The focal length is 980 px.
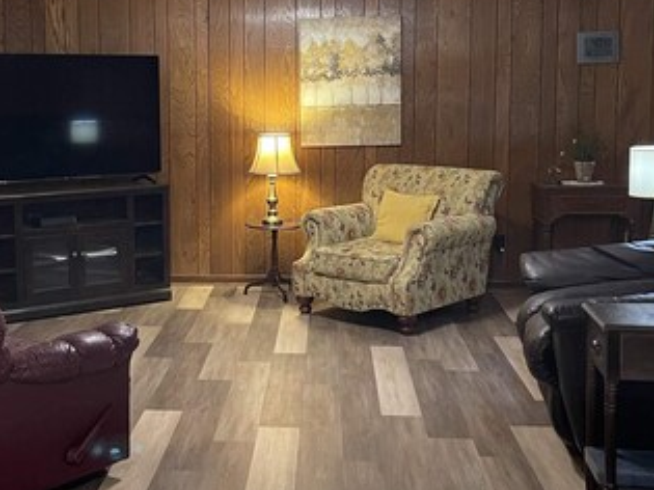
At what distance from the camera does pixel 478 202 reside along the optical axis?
20.7 ft

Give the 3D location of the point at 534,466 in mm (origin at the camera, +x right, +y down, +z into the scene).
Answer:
(767, 825, 3837)

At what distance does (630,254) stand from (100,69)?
3.63m

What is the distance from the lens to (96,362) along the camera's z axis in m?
3.36

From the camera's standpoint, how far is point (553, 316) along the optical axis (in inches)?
146

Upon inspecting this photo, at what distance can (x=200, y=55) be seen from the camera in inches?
274

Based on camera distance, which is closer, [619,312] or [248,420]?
[619,312]

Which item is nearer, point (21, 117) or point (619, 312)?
point (619, 312)

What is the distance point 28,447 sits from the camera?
324cm

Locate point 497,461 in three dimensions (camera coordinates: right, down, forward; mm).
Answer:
(635, 820, 3866)

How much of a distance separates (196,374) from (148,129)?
2371 millimetres

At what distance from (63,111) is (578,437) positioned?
4034mm

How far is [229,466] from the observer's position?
12.4 ft

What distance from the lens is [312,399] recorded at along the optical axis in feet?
15.0

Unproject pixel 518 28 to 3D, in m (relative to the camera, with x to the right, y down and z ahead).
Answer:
(1.30, -1.50, 6.90)

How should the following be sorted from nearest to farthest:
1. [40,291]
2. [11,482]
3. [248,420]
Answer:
[11,482] → [248,420] → [40,291]

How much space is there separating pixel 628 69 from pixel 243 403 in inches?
155

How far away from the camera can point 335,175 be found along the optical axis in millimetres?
7107

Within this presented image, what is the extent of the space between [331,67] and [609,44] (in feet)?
6.19

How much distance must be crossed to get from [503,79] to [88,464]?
449 cm

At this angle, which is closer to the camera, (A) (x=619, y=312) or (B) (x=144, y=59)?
(A) (x=619, y=312)

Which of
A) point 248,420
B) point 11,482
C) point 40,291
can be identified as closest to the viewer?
point 11,482

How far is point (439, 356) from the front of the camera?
17.6ft
